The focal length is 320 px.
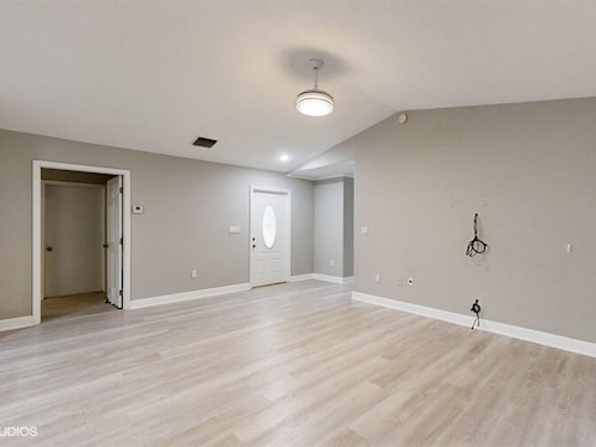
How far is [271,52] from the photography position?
310 centimetres

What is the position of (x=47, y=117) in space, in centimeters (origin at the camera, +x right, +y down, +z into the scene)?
(-289, -124, 408)

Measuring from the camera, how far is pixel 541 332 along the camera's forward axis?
132 inches

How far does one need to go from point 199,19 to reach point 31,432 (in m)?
3.06

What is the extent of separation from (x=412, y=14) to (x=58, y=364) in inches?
167

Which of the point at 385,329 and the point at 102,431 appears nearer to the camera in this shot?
the point at 102,431

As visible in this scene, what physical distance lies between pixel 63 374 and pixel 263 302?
282 cm

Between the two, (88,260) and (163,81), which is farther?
(88,260)

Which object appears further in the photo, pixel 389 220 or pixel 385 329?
pixel 389 220

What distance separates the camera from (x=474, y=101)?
3.73 metres

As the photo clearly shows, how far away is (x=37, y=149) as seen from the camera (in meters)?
4.50

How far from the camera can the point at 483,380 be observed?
102 inches

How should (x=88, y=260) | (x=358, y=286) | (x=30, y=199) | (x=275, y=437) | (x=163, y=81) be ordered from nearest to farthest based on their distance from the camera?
(x=275, y=437) < (x=163, y=81) < (x=30, y=199) < (x=358, y=286) < (x=88, y=260)

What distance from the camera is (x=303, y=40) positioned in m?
2.86

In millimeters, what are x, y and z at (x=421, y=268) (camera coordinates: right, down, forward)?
(1801, 654, 4514)

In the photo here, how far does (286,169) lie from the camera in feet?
22.2

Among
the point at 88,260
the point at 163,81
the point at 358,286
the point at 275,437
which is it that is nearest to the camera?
the point at 275,437

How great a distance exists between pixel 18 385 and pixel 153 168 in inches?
132

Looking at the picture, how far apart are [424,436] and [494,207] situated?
288cm

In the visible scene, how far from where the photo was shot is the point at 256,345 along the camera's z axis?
349 centimetres

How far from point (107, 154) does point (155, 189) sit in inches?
31.3

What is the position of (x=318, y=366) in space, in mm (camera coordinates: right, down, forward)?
(202, 1305, 2938)

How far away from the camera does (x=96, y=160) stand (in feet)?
16.0
